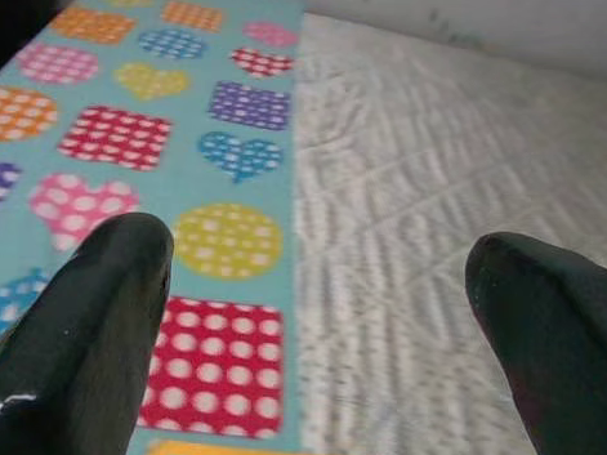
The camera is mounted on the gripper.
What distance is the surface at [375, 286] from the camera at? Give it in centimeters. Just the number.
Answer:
62.2
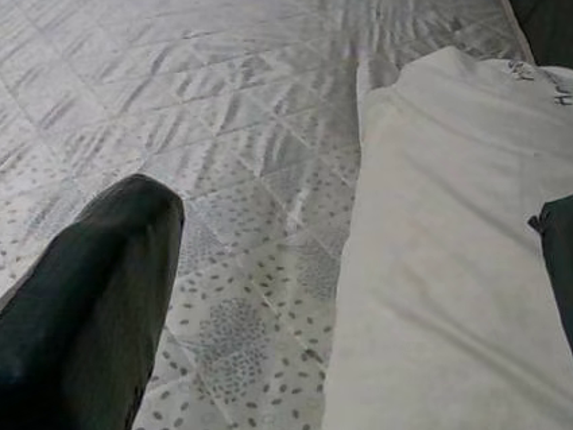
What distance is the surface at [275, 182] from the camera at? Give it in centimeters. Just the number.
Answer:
69.9
